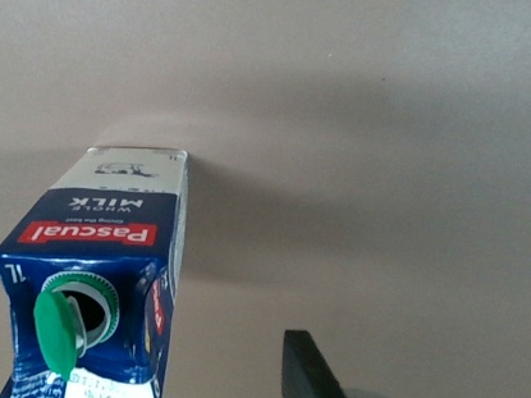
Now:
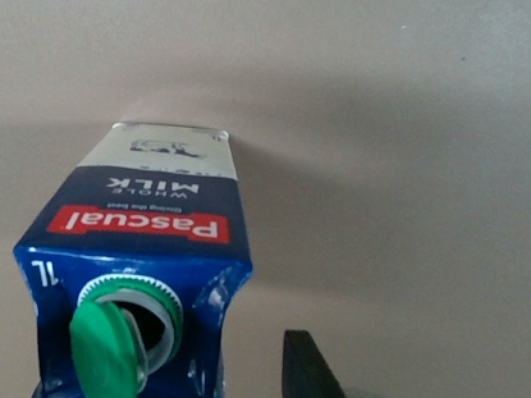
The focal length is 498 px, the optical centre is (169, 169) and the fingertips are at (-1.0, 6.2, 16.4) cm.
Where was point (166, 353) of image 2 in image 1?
[105, 328]
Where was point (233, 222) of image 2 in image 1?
[162, 228]
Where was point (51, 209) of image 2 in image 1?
[24, 224]
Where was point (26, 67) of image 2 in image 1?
[10, 103]
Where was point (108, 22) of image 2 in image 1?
[78, 63]
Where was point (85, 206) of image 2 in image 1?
[49, 221]
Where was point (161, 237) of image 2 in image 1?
[103, 242]
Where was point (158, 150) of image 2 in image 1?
[118, 172]
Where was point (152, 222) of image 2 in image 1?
[98, 231]
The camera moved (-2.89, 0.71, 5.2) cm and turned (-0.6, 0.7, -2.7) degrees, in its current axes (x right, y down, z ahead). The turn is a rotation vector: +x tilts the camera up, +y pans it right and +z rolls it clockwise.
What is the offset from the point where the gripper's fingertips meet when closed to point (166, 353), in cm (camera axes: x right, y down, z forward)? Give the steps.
Match in image 1: (105, 328)
Lens distortion: small
Corrected for the turn = (105, 328) rotated by (0.6, -0.7, 2.7) degrees = (92, 319)
Disparity in x = 92 - 166 = -74 px
Pixels from centre = 92 - 169 = -77 px
Depth = (focal length * move right - pixels from centre * move ahead) / disparity = (498 * (-2.89) - (-77) * 5.2) / (-74) = (-1439.22 - (-400.4)) / (-74) = -1038.82 / (-74) = 14.0 cm
Right of the camera = (x - centre x) * depth / focal length = (166 - 169) * 14.0 / 498 = -0.1 cm
Down from the camera = (y - centre y) * depth / focal length = (353 - 169) * 14.0 / 498 = 5.2 cm
From the fingertips = (right, down, depth) - fingertips = (-0.1, 5.2, 14.0) - (-1.0, 6.2, 16.4) = (0.9, -1.0, -2.4) cm
Is that point where the fingertips would close? maybe
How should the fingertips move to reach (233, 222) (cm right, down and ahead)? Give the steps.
Match in image 1: (162, 228)
Lens distortion: small
Corrected for the turn = (162, 228) rotated by (0.6, -0.7, 2.7) degrees = (153, 222)
Disparity in x = 153 - 233 = -80 px
Pixels from centre = 153 - 169 = -16 px
Depth = (focal length * move right - pixels from centre * move ahead) / disparity = (498 * (-2.89) - (-16) * 5.2) / (-80) = (-1439.22 - (-83.2)) / (-80) = -1356.02 / (-80) = 17.0 cm
Right of the camera = (x - centre x) * depth / focal length = (233 - 169) * 17.0 / 498 = 2.2 cm
Down from the camera = (y - centre y) * depth / focal length = (222 - 169) * 17.0 / 498 = 1.8 cm
From the fingertips = (right, down, depth) - fingertips = (2.2, 1.8, 17.0) - (-1.0, 6.2, 16.4) = (3.2, -4.4, 0.6) cm
Is that point where the fingertips would close? no
